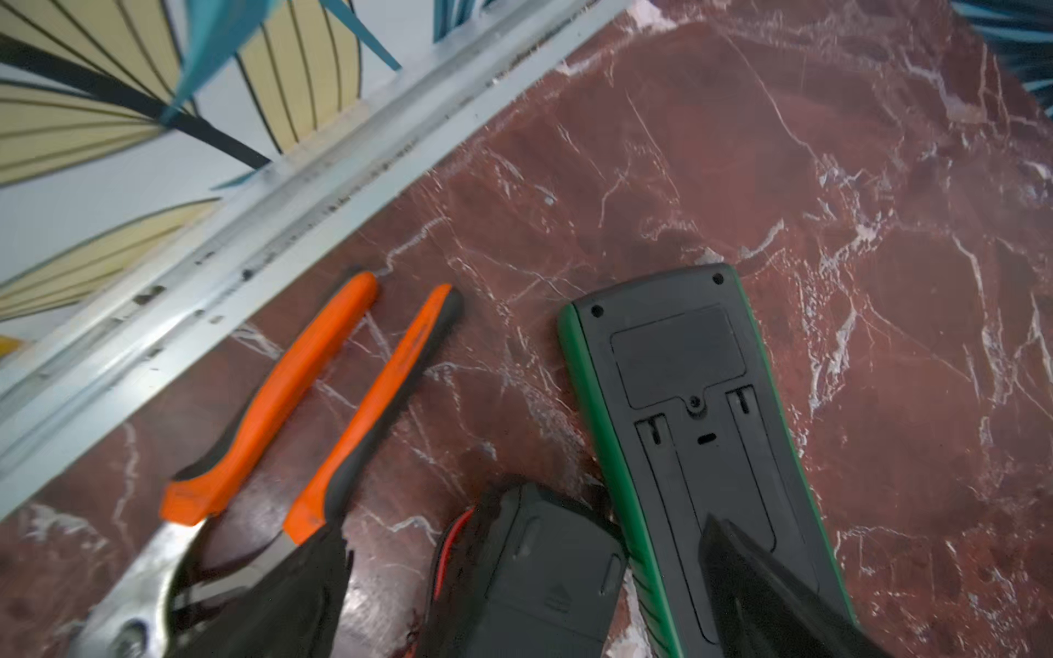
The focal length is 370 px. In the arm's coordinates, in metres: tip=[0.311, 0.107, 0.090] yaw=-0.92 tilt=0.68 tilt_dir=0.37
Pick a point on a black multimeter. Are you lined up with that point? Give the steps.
Black multimeter: at (530, 568)
Going straight down, the gripper lands at: (500, 494)
Error right in the picture ~ 0.010 m
Error up in the picture ~ -0.023 m
Picture right, in the arm's axes = (cos(yaw), sin(yaw)) = (cos(-0.92), sin(-0.92)) = (0.606, -0.796)
Picture up, in the arm's axes = (-sin(yaw), cos(yaw)) = (0.796, 0.606)
Move = error right * picture right + error up * picture up = 0.010 * (0.606, -0.796) + (-0.023) * (0.796, 0.606) = (-0.012, -0.022) m
Target = tip + move = (0.311, 0.107) + (-0.012, -0.022) = (0.299, 0.085) m
Length of the move = sqrt((-0.012)**2 + (-0.022)**2) = 0.025 m
Lined up (within 0.02 m)? 0.025 >= 0.02, so no
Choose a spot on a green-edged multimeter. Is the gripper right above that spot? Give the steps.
Green-edged multimeter: at (684, 426)
Going straight down, the gripper lands at: (500, 494)
Error right in the picture ~ 0.077 m
Error up in the picture ~ 0.022 m
Picture right, in the arm's axes = (cos(yaw), sin(yaw)) = (cos(-0.92), sin(-0.92)) = (0.606, -0.796)
Picture up, in the arm's axes = (-sin(yaw), cos(yaw)) = (0.796, 0.606)
Move = error right * picture right + error up * picture up = 0.077 * (0.606, -0.796) + 0.022 * (0.796, 0.606) = (0.064, -0.048) m
Target = tip + move = (0.311, 0.107) + (0.064, -0.048) = (0.375, 0.059) m
Length of the move = sqrt(0.064**2 + (-0.048)**2) = 0.080 m
Lined up (within 0.02 m)? 0.080 >= 0.02, so no
